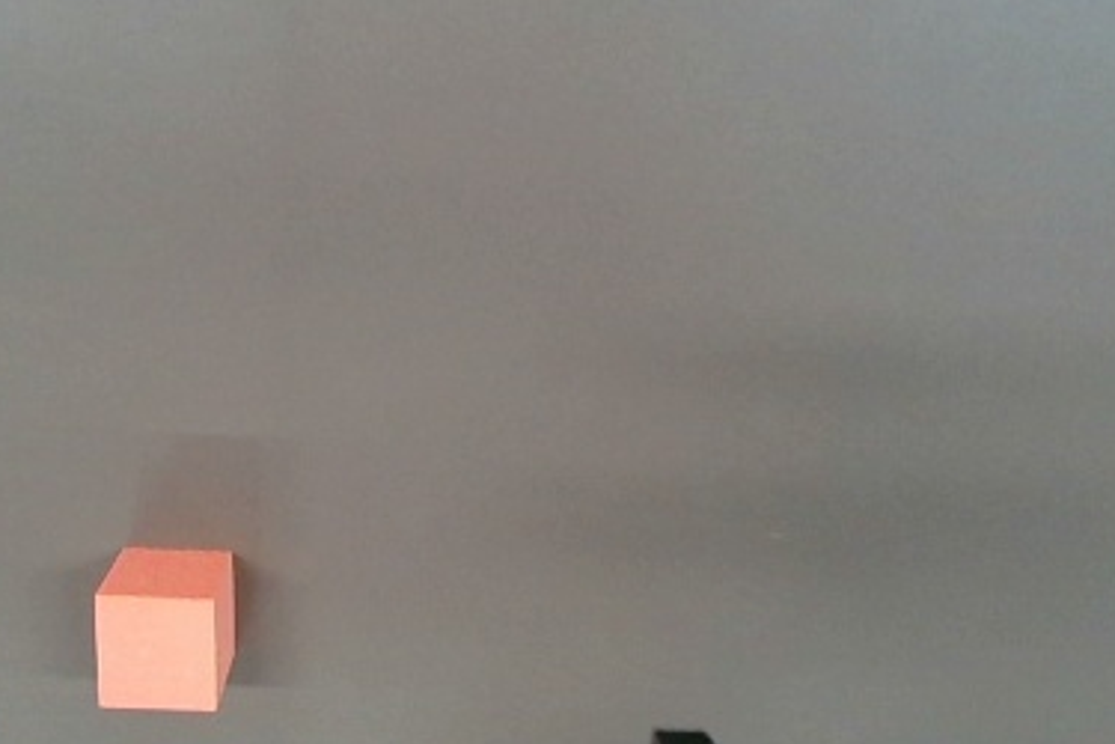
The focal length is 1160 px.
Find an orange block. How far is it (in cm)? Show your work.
Pixel: (167, 602)
Edges: (165, 552), (165, 709)
Size in the image = 709 - 552 = 157 px
True size: about 8.0 cm
Depth = focal length * true size / size in the image = 1160 * 8.0 / 157 = 59.1 cm
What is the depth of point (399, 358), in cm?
59.9
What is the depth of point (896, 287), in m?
0.588
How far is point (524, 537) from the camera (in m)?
0.623
